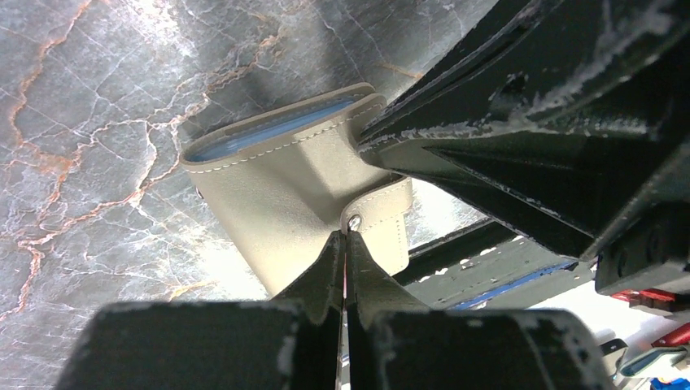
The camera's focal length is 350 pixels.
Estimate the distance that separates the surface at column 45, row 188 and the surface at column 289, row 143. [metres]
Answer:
0.093 metres
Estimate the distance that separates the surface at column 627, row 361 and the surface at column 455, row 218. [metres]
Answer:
0.529 metres
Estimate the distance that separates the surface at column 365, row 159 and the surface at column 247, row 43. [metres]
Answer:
0.056 metres
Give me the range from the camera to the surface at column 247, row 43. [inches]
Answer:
4.5 inches
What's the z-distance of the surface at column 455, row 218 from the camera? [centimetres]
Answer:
20.3 centimetres
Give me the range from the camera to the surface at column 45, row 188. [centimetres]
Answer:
12.9 centimetres
